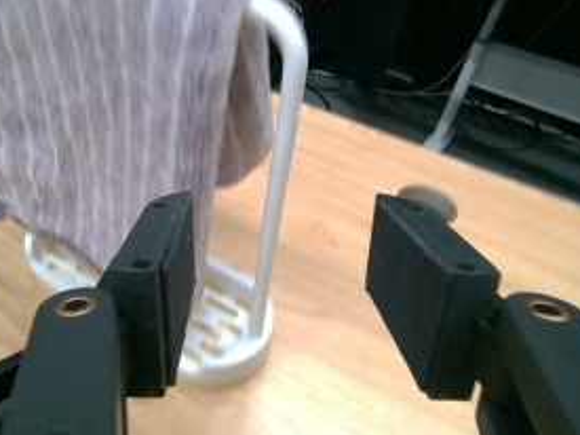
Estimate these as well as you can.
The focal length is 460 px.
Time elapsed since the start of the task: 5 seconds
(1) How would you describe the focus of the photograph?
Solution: The image is somewhat soft and blurry overall.
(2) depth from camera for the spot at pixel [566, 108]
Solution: It's roughly 146.1 cm from the lens.
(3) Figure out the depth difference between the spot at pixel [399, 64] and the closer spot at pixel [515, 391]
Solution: Roughly 194.4 cm.
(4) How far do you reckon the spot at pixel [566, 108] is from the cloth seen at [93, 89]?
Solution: I get 159.6 cm.
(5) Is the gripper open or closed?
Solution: It is open.
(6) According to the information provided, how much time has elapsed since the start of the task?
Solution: 5 seconds
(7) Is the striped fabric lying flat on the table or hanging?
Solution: It is hanging.
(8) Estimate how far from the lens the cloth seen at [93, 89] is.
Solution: Maybe 17.9 cm.
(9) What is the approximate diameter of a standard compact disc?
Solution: A standard compact disc is approximately 12 centimetres in diameter.
